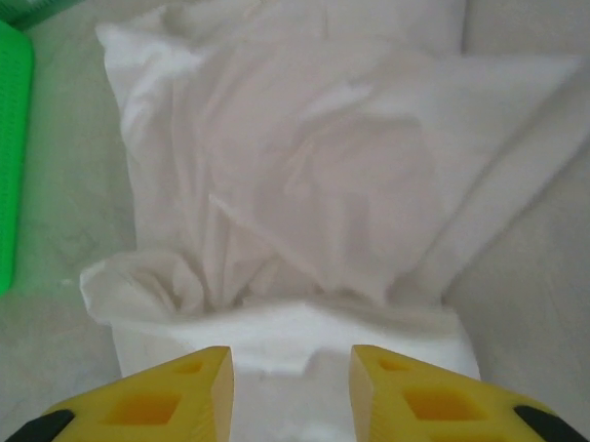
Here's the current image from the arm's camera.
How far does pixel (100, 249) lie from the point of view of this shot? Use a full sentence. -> Pixel (100, 249) appears at a camera distance of 35.8 cm.
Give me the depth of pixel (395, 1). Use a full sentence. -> Judging by eye, pixel (395, 1) is 20.5 cm from the camera.
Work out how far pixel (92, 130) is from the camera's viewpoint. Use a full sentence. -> The estimated depth of pixel (92, 130) from the camera is 36.8 cm.
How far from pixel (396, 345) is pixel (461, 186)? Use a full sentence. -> The distance separating pixel (461, 186) and pixel (396, 345) is roughly 7.8 cm.
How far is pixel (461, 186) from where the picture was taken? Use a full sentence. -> Seen from the camera, pixel (461, 186) lies at a depth of 18.7 cm.
